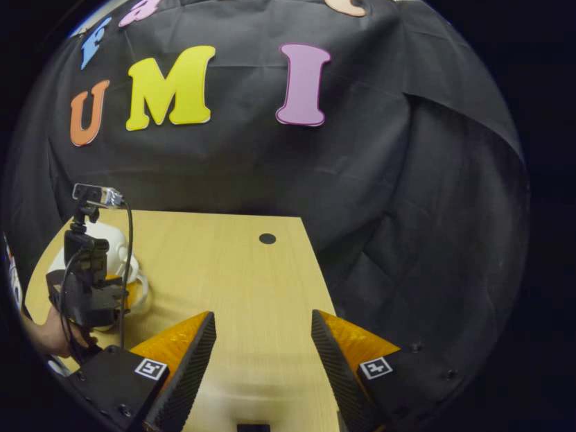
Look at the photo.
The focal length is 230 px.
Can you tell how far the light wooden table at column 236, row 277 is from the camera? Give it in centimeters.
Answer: 55.5 cm.
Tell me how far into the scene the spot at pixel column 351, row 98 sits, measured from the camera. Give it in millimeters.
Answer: 659 mm, roughly.
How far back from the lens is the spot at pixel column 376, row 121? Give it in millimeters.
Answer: About 729 mm from the camera.
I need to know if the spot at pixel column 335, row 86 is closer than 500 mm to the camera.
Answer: nope
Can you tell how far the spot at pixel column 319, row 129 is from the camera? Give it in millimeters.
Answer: 698 mm or so.
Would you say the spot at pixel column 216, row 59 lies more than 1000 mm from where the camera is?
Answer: nope
